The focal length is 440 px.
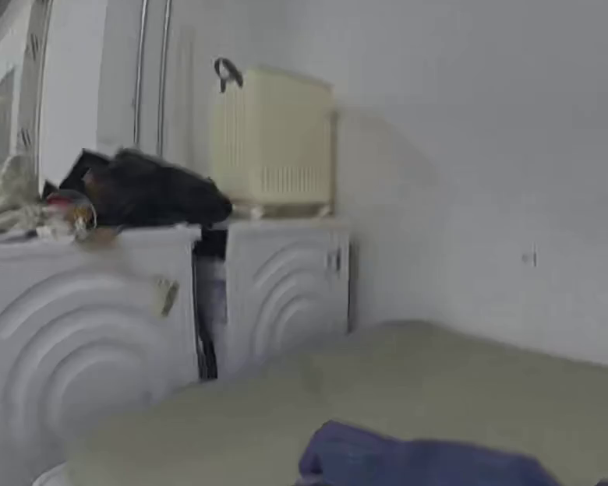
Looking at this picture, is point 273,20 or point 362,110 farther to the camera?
point 273,20

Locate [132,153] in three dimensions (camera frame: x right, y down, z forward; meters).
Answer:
(-0.413, -0.226, 1.018)

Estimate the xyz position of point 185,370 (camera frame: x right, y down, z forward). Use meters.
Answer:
(-0.283, 0.297, 0.996)

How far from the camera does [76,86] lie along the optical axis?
181.5 cm

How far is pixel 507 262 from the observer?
128.3 cm

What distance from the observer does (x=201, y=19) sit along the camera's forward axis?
2006mm

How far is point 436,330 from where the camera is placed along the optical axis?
51.98 inches

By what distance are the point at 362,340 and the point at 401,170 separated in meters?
0.641

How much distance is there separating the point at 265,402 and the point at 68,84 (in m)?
1.864

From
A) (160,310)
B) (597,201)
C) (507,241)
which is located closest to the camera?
(160,310)

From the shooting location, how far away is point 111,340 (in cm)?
84.9

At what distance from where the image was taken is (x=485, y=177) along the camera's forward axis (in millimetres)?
1323

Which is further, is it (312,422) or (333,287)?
(333,287)

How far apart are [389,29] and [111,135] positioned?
1172 millimetres

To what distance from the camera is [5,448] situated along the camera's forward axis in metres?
0.654

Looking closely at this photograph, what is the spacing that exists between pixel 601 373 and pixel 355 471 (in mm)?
806

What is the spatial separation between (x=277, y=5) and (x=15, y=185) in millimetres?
1488

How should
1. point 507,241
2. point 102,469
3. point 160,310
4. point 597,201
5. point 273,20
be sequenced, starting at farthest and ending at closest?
point 273,20 → point 507,241 → point 597,201 → point 160,310 → point 102,469

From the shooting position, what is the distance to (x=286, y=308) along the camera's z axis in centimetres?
127.0

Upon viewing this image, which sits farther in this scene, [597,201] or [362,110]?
[362,110]

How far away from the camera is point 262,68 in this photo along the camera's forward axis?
1348 millimetres

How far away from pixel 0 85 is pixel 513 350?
361.1 cm

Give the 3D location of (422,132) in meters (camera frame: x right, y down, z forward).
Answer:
(0.401, -0.385, 1.459)
